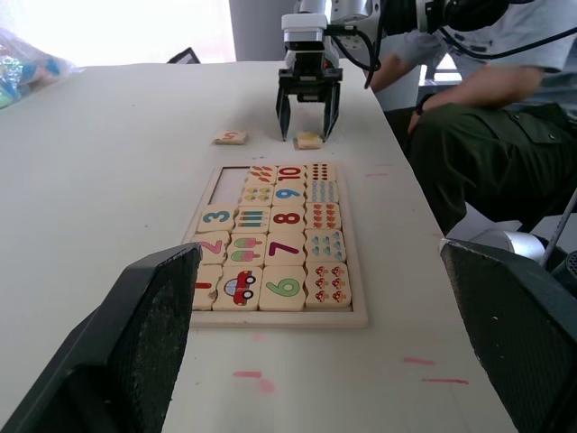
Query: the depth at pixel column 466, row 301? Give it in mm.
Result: That's 90 mm.
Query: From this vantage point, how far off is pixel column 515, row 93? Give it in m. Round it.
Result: Close to 0.82 m.
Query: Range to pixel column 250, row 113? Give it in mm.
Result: 496 mm from the camera.
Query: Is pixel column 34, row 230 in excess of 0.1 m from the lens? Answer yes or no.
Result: Yes
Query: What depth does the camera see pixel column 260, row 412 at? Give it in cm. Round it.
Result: Roughly 17 cm from the viewpoint.
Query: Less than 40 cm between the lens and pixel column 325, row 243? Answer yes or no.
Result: Yes
